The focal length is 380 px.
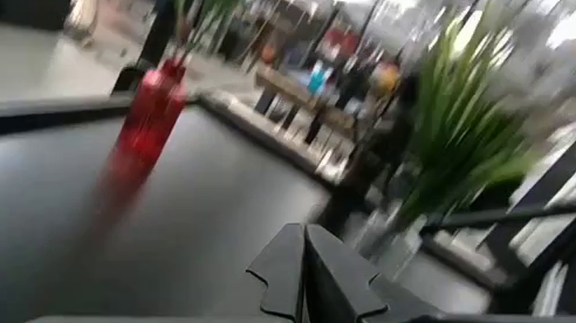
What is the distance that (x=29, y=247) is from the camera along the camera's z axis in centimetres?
26.7

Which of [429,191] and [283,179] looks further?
[283,179]

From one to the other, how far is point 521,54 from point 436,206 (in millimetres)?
147

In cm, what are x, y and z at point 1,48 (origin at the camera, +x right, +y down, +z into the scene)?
(-193.0, -76.2, 247.8)

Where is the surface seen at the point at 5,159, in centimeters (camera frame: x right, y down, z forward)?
(-26.0, -0.2, 33.5)

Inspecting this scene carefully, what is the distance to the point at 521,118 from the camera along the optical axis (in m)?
0.28

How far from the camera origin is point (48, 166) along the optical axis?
0.36 m

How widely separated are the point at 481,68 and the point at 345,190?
18.83 inches

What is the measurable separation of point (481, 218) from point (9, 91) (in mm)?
2415

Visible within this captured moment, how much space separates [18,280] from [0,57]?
2793mm

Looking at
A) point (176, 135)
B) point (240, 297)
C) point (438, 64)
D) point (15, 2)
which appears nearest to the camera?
point (240, 297)

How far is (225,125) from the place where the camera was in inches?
29.24

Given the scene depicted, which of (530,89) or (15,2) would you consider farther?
(15,2)

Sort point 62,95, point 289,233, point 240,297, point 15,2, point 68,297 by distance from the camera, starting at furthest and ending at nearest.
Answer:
point 15,2 → point 62,95 → point 68,297 → point 289,233 → point 240,297

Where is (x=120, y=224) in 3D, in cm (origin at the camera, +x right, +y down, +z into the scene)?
(-15.5, 5.8, 34.0)

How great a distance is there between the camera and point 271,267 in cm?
7.5

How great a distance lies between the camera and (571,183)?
308.6cm

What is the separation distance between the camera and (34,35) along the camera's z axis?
116.86 inches

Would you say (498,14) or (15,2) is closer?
(498,14)

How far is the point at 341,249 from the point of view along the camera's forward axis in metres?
0.09

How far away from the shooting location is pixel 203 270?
0.34m

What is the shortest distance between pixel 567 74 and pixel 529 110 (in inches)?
1.19

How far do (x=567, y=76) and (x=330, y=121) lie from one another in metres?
1.47
